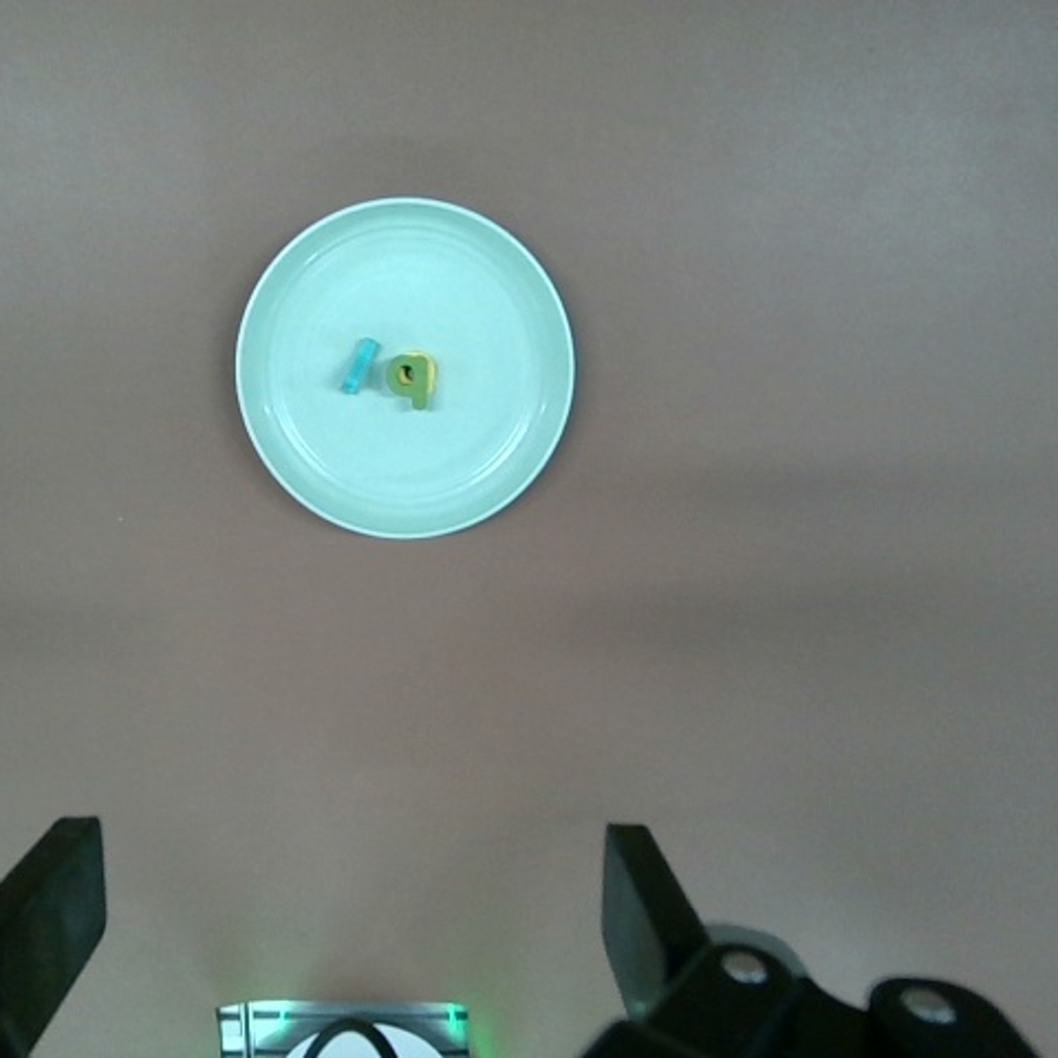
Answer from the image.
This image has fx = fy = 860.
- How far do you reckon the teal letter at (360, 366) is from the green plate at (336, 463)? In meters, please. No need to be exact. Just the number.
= 0.06
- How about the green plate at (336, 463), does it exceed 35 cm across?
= No
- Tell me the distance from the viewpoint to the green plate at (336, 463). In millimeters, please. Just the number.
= 534
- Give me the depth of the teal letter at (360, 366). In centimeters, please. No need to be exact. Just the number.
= 51
